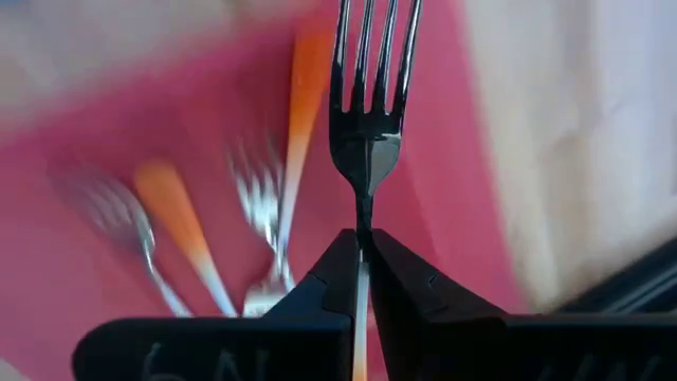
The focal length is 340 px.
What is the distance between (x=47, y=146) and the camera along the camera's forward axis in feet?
0.535

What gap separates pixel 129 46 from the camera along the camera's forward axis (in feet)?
0.519

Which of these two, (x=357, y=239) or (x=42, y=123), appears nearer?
(x=357, y=239)

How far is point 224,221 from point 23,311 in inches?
4.58

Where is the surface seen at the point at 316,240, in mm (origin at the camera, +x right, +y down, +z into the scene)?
(-13, 31, 210)

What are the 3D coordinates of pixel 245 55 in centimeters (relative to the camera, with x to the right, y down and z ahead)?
(-4.6, -6.7, 17.0)

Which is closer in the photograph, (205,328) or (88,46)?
(205,328)

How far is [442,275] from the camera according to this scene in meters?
0.074

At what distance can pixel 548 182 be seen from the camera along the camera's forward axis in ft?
0.785

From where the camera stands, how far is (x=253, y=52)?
0.560ft

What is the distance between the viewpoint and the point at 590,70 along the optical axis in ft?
0.719

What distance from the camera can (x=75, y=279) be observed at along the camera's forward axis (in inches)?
7.27

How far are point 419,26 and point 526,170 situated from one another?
0.121 m

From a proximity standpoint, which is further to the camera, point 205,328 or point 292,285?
point 292,285

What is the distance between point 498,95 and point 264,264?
176 millimetres

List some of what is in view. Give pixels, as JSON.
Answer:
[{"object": "fork", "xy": [365, 116]}]

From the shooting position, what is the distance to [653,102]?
9.38 inches

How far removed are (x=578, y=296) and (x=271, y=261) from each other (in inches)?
10.06
